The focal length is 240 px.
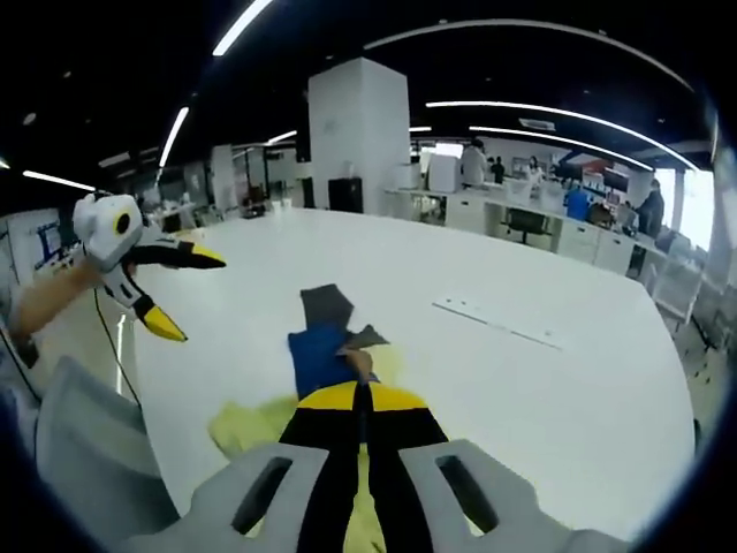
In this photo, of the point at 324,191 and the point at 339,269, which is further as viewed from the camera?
the point at 324,191

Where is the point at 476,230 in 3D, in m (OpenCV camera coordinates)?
(1.095, -0.450, 2.175)

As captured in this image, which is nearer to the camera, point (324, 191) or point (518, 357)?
point (518, 357)

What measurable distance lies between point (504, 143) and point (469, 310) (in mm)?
7640

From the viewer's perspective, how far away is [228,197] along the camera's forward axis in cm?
570.3

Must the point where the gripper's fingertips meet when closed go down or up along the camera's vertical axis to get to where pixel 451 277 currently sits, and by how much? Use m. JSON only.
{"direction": "up", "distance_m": 0.055}

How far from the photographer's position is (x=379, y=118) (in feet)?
8.592

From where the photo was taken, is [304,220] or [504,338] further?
[304,220]

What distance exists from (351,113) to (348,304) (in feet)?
9.478

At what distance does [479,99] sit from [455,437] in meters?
5.404

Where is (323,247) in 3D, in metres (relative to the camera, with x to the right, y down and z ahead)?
(-0.146, -0.107, 0.861)

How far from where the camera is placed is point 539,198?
1728 millimetres

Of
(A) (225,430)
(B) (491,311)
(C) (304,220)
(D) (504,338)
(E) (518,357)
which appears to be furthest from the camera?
(C) (304,220)

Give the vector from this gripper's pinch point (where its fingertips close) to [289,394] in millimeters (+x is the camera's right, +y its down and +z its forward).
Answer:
(-115, 109, 175)

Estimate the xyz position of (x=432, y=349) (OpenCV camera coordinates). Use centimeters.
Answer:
(11.2, 11.9, 37.6)

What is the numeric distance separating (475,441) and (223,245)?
1138 millimetres

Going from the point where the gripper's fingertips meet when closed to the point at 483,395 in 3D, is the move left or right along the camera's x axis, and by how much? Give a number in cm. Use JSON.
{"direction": "right", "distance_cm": 15.4}

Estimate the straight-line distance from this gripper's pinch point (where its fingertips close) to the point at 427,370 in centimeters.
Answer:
24.0

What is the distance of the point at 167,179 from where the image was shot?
4.269m

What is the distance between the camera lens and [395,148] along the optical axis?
299.1cm

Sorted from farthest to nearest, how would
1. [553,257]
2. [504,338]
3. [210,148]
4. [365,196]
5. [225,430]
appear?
[210,148]
[365,196]
[553,257]
[504,338]
[225,430]

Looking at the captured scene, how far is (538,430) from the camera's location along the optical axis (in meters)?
0.205

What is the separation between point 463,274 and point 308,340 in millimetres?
437

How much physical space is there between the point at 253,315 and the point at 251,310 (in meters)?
0.023

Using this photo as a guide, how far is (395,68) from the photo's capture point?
265.7cm

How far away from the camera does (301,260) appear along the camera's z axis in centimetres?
74.7

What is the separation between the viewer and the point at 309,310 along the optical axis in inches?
19.63
